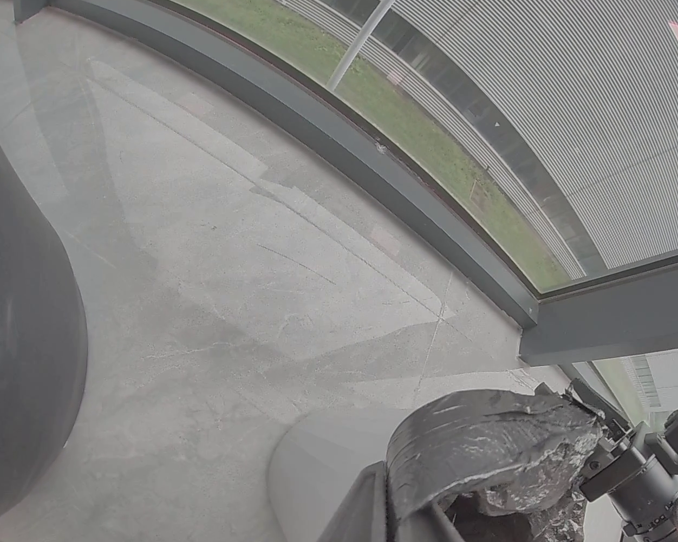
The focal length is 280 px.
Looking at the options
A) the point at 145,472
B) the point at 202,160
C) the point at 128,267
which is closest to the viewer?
the point at 145,472

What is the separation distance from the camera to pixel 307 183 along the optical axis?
453 millimetres

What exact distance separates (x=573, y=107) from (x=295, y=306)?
490 millimetres

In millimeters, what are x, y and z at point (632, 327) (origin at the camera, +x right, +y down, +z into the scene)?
(537, 80, 341)

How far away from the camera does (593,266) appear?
457mm

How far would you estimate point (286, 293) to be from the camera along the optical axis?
37.6 cm

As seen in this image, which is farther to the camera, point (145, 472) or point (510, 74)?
point (510, 74)

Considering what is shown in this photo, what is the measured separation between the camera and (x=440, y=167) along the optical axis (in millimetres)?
491

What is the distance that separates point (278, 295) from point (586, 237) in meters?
0.568

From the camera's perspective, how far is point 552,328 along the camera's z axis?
0.507 m

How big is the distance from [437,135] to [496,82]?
0.131 meters

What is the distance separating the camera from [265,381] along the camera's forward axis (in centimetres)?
32.3

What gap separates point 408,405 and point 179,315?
1.127 ft

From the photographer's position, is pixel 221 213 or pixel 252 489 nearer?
pixel 252 489

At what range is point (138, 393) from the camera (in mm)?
260

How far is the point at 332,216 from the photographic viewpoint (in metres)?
0.452

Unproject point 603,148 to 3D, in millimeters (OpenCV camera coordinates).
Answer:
(391, -213, 308)

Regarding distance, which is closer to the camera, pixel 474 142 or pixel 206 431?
pixel 206 431

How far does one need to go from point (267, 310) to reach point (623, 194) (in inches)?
23.48

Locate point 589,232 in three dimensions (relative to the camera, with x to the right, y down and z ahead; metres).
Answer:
(0.471, -0.096, 0.415)

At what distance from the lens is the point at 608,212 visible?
0.366 metres

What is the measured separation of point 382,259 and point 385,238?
0.043m

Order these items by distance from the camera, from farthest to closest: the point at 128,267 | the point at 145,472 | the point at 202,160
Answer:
the point at 202,160, the point at 128,267, the point at 145,472
